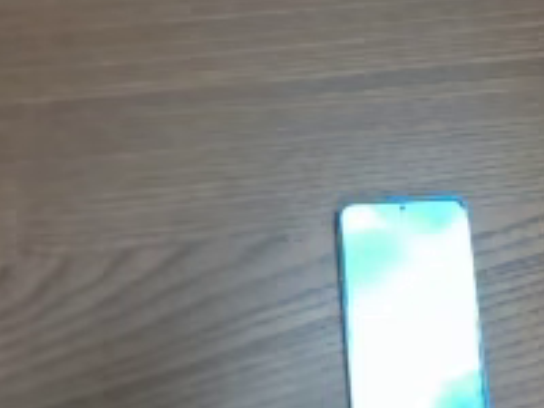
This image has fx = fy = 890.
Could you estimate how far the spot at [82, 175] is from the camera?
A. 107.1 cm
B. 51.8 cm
B. 51.8 cm
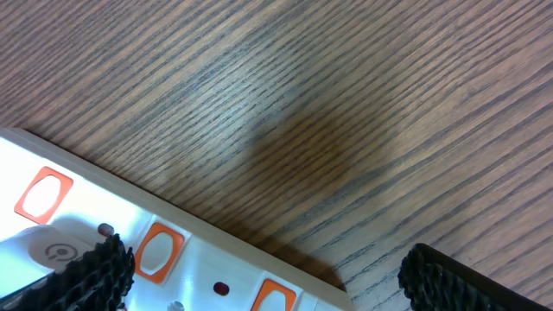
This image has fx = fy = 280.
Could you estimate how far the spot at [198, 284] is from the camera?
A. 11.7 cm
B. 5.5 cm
A. 11.7 cm
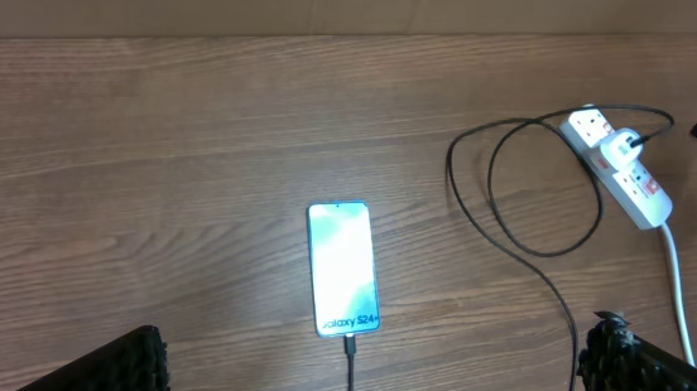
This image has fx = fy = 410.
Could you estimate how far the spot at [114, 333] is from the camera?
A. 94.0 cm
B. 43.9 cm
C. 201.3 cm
B. 43.9 cm
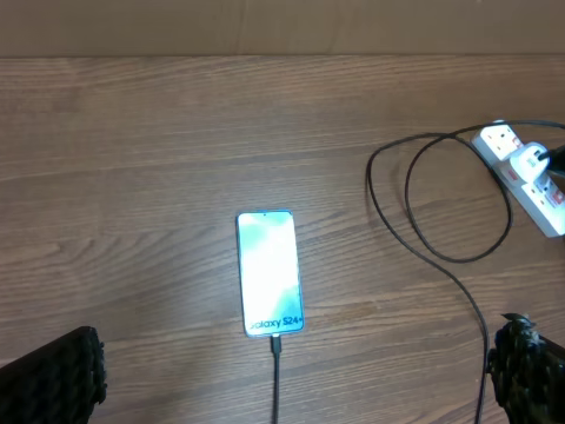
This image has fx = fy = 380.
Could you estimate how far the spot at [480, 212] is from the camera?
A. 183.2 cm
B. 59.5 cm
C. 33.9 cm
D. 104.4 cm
B. 59.5 cm
